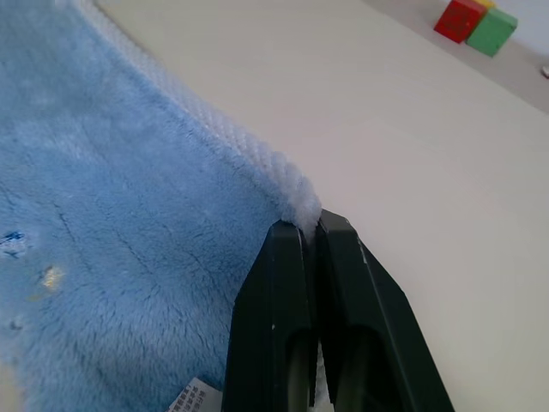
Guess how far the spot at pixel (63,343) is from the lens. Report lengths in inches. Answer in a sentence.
The spot at pixel (63,343) has a depth from the camera of 3.5 inches.
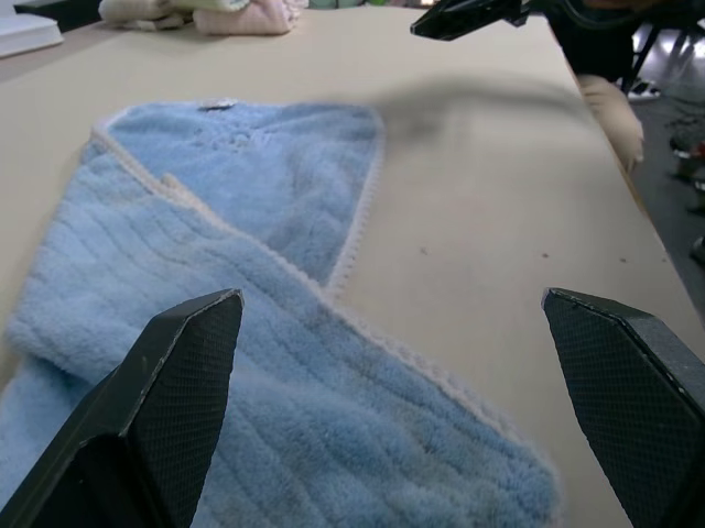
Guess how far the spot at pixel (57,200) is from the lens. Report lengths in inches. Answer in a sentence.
The spot at pixel (57,200) has a depth from the camera of 10.3 inches.
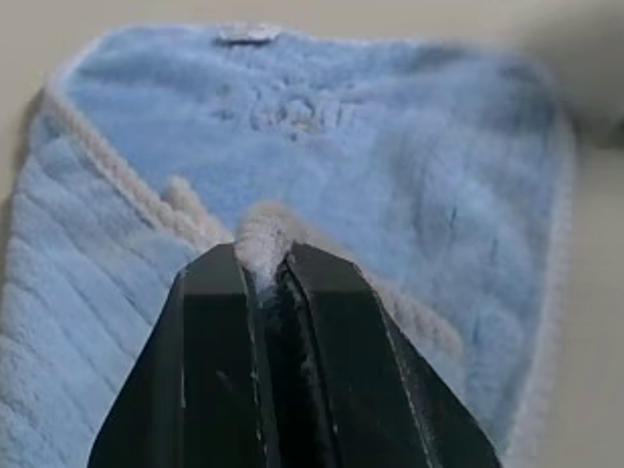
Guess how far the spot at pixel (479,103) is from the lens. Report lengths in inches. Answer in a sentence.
The spot at pixel (479,103) has a depth from the camera of 12.9 inches.
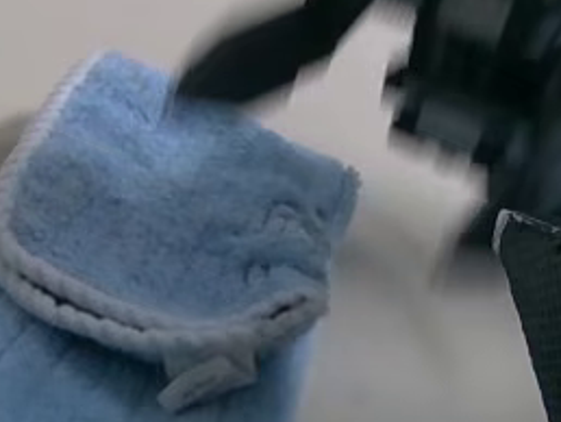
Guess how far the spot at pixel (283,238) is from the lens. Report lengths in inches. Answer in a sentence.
The spot at pixel (283,238) has a depth from the camera of 11.1 inches.
